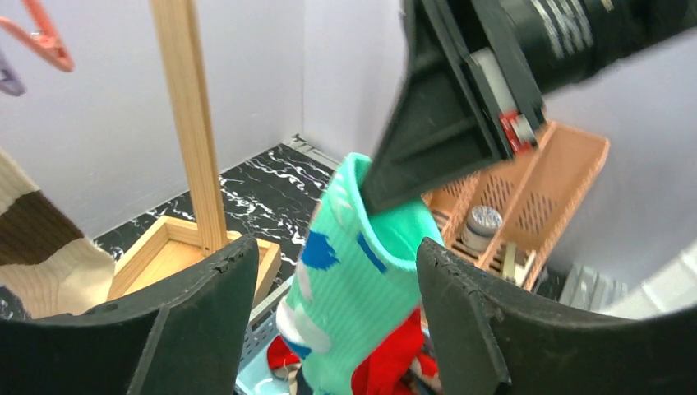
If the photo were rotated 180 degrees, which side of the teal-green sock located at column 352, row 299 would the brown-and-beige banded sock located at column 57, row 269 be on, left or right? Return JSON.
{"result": "right"}
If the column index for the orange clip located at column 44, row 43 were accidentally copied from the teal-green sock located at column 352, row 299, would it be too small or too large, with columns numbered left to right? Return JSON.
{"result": "too large"}
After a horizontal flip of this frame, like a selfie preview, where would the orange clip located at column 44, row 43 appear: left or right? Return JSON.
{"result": "right"}
